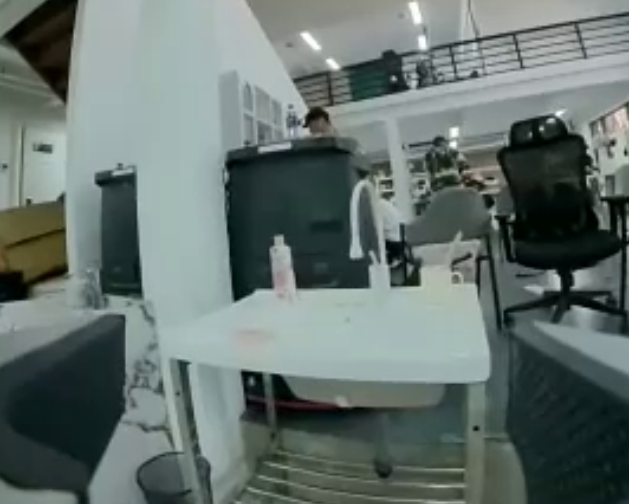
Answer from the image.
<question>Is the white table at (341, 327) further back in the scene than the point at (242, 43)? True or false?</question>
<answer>false</answer>
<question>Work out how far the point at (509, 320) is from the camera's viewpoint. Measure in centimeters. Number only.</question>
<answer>190.0</answer>
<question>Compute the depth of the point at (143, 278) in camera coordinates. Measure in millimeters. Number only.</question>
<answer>1190</answer>
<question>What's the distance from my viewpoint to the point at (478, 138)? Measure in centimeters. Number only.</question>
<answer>584.9</answer>
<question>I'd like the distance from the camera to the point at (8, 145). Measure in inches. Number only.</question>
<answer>127.3</answer>
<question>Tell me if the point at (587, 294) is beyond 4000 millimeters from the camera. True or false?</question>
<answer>false</answer>
